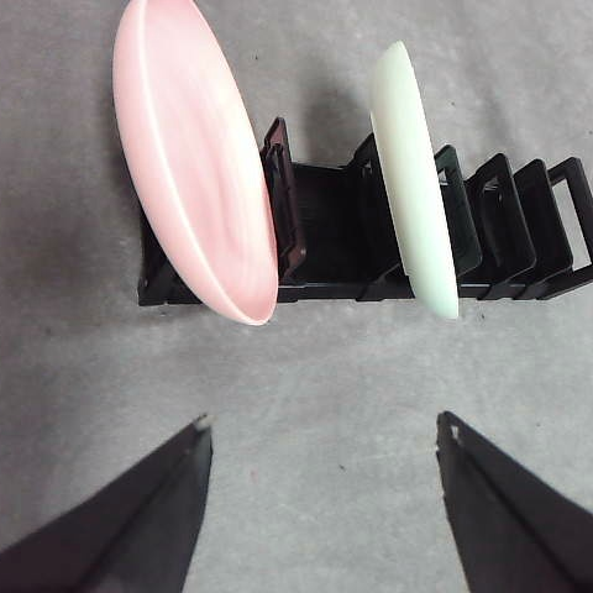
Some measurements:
Prompt: To group a napkin with the pink plate located at (194, 162), which side of the photo, left or right, should it be placed on?
Response: Left

Prompt: Of right or left, which half of the picture contains the part of the black dish rack located at (504, 229)?
Response: Right

Prompt: Sorting the image centre and the black dish rack located at (504, 229) by x ascending, which comes first, the object or the centre?
Response: The centre

